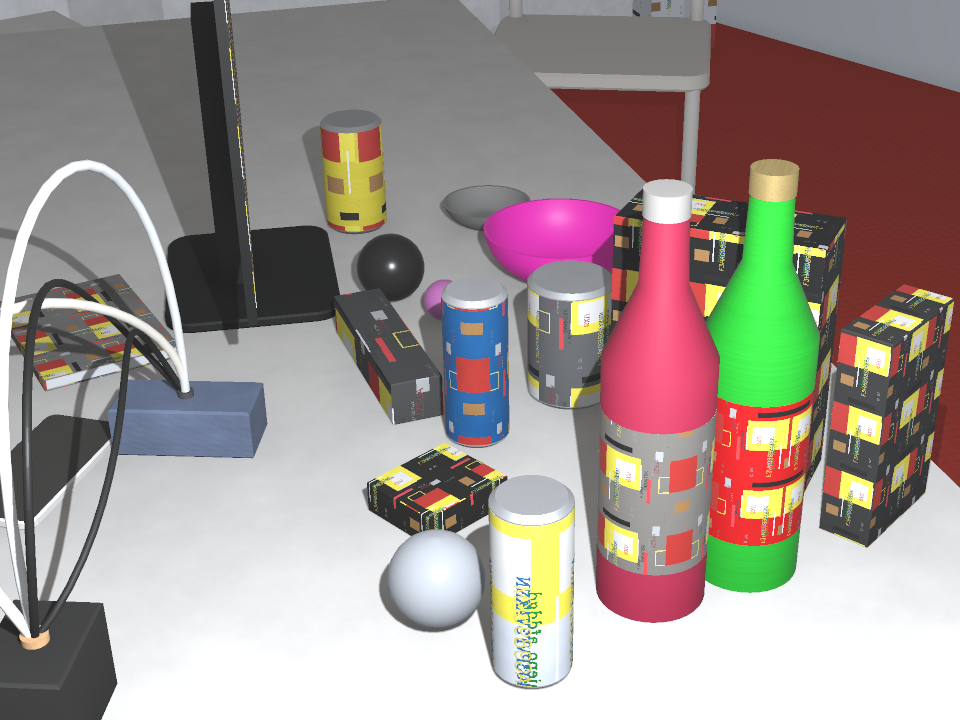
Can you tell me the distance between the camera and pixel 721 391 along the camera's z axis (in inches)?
37.50

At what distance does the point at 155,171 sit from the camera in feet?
5.79

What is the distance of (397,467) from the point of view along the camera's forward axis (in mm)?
1117

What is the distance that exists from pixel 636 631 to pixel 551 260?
1.640ft

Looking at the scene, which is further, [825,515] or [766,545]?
[825,515]

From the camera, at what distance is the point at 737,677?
0.94 metres

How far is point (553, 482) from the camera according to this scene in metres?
0.90

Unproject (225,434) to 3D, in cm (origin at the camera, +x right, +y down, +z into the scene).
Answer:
(-20.6, 6.0, 117.2)

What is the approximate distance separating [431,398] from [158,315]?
0.34m

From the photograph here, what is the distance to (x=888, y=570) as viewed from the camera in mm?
1034

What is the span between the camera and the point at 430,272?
149.3 centimetres

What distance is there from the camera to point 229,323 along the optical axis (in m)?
1.38

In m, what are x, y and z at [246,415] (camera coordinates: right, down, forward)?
(-0.187, 0.044, 1.162)

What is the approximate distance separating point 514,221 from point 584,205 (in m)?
0.08

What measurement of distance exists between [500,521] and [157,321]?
0.61 meters

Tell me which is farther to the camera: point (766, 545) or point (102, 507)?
point (766, 545)

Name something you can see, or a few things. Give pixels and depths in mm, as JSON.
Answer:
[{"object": "box", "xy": [434, 491], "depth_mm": 1087}]

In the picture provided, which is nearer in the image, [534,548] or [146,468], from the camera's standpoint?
[534,548]
